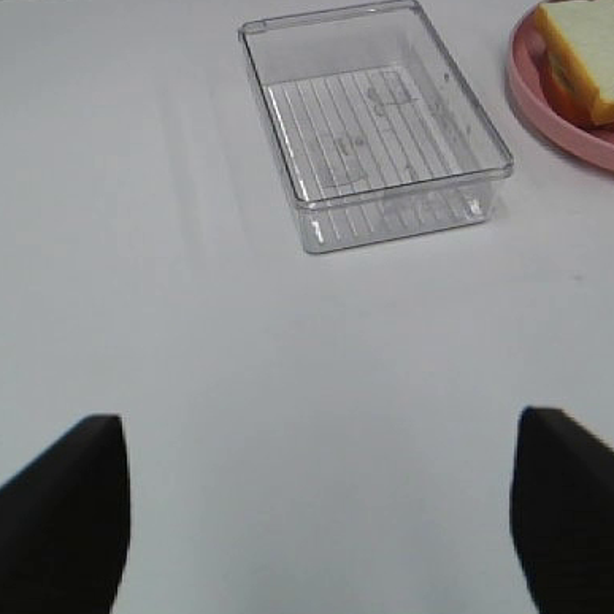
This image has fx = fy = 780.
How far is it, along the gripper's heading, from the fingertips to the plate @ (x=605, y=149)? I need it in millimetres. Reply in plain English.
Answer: Approximately 394 mm.
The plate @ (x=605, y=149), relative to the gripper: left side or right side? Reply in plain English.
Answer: Should be right.
